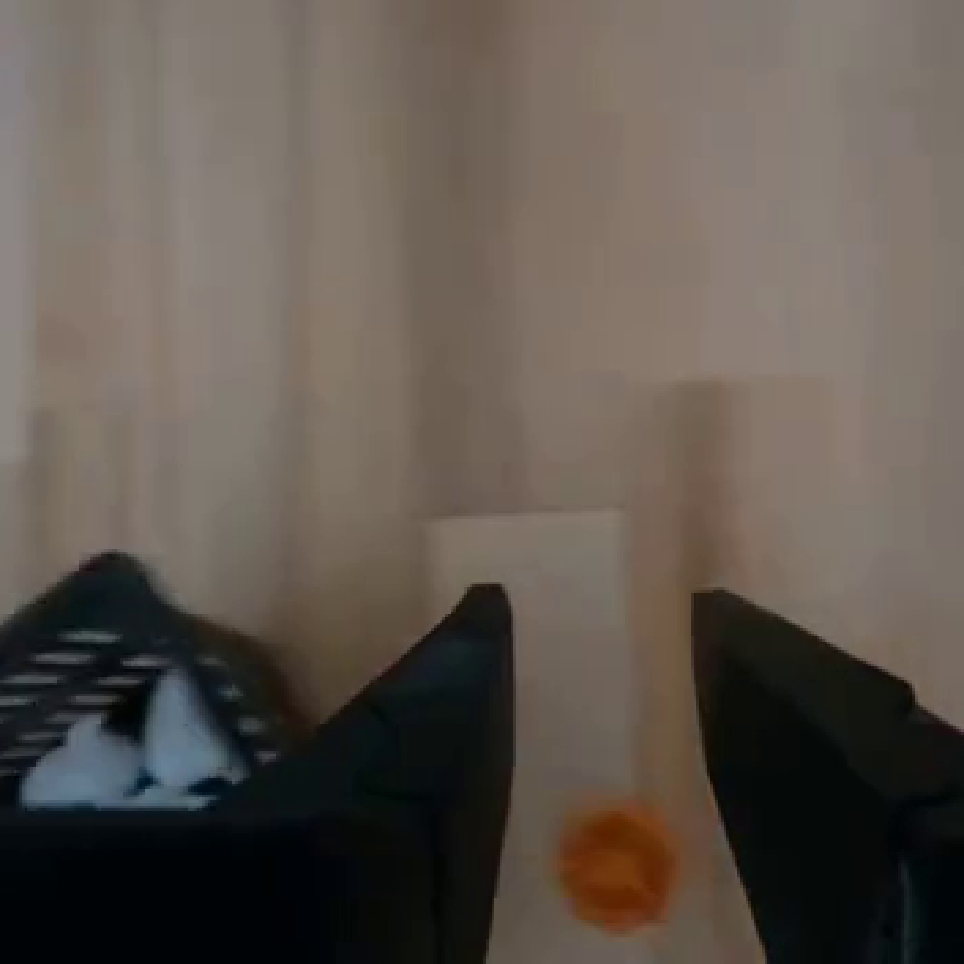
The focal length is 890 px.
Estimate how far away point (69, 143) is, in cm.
20.9
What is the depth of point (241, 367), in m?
0.20
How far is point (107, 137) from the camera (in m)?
0.21
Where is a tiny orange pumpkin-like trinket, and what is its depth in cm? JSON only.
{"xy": [621, 853], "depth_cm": 17.9}
